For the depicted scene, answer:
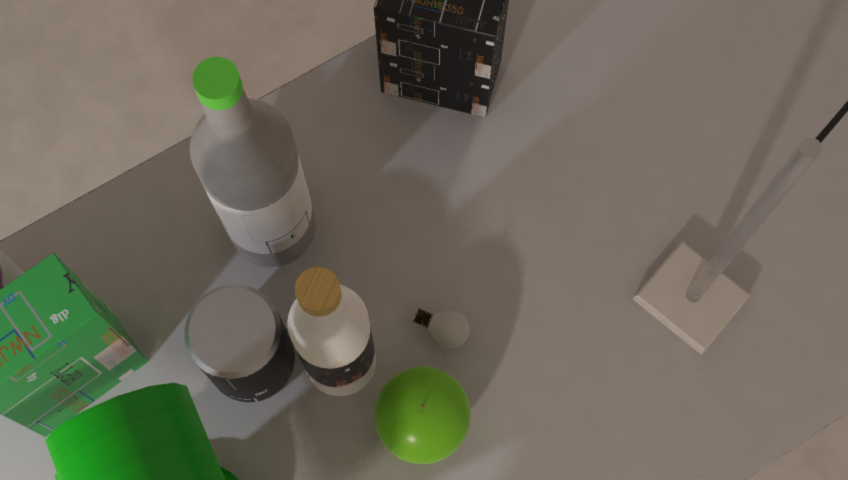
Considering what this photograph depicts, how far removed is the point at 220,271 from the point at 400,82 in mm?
228

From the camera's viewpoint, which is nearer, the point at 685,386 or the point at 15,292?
the point at 15,292

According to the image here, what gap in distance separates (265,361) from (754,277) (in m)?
0.43

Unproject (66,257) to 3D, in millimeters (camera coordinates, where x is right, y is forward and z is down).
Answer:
(-311, 1060, 15)

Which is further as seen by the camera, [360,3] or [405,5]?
[360,3]

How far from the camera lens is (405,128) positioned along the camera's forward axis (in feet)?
3.59

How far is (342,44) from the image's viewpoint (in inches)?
74.41

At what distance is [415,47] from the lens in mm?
1001

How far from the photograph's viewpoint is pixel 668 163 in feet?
3.56

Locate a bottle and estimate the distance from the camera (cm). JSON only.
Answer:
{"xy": [250, 168], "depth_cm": 86.2}

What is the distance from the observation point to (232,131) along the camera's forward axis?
32.54 inches

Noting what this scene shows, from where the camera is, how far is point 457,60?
100.4 centimetres

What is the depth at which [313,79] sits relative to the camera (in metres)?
1.11

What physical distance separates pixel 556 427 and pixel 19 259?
484 mm

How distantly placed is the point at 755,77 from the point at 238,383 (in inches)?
21.33

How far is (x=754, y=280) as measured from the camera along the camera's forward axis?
105.2cm

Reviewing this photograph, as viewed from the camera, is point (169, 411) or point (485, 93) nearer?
point (169, 411)

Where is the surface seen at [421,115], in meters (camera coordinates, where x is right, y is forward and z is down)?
(-0.002, 1.099, -0.112)
